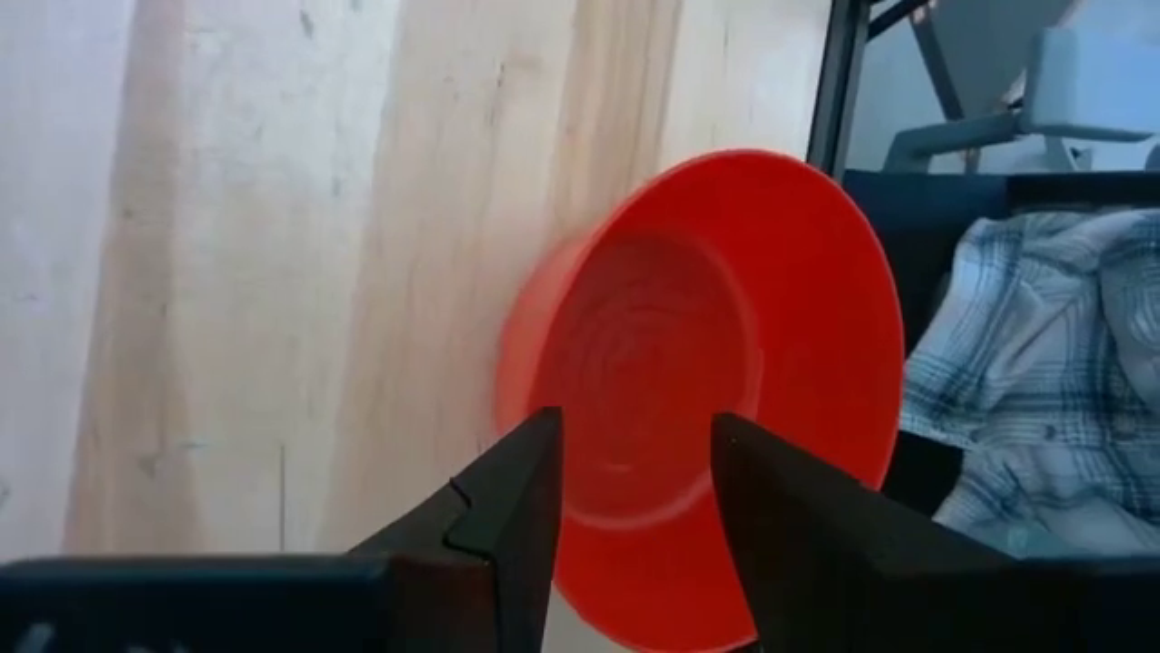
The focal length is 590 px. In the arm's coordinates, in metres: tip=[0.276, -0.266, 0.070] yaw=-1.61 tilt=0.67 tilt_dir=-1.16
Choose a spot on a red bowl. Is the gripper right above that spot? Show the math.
Red bowl: pixel (715, 392)
Where the gripper would land: (503, 393)
Offset right in the picture ≈ 0.075 m
Offset up in the picture ≈ -0.007 m
Picture right, in the arm's axes = (cos(yaw), sin(yaw)) = (cos(-1.61), sin(-1.61)) = (-0.039, -0.999)
Picture up, in the arm's axes = (-sin(yaw), cos(yaw)) = (0.999, -0.039)
Move = offset right * picture right + offset up * picture up = 0.075 * (-0.039, -0.999) + (-0.007) * (0.999, -0.039) = (-0.010, -0.075) m
New position = tip + move = (0.276, -0.266) + (-0.010, -0.075) = (0.266, -0.341) m
Length of the move = sqrt((-0.010)^2 + (-0.075)^2) = 0.076 m
Lined up (within 0.02 m)? 0.076 >= 0.02, so no
